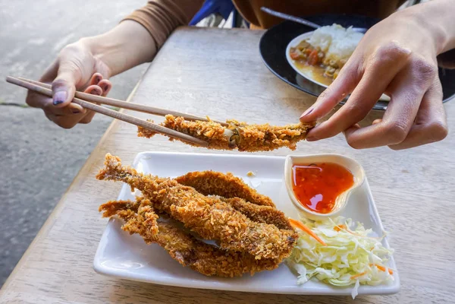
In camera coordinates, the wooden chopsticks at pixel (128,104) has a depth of 44 centimeters.
